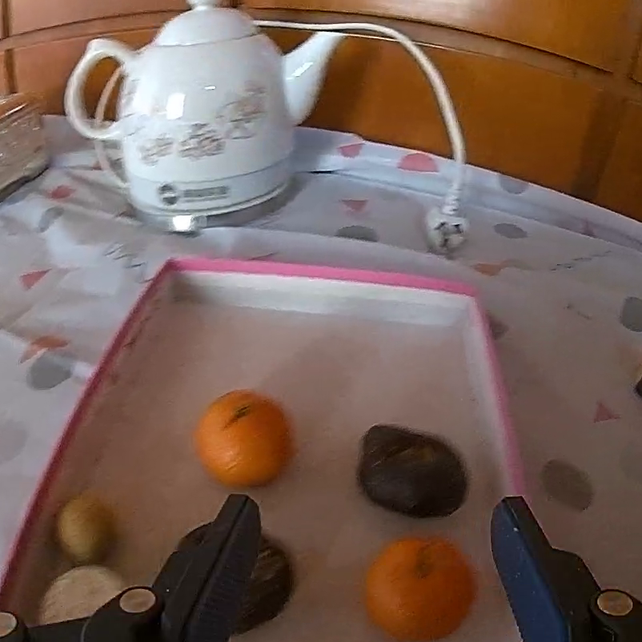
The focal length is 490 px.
When the white teapot is dragged toward the photo's centre, which side of it leads, left or right? right
If the dark round fruit seen at (407, 471) got shoved toward the white teapot, would it move to the right from the camera's view? no
Is it false that the orange fruit seen at (419, 587) is closer to the camera than the white teapot? no
If you stood in front of the camera looking at it, would the orange fruit seen at (419, 587) be on your right? no
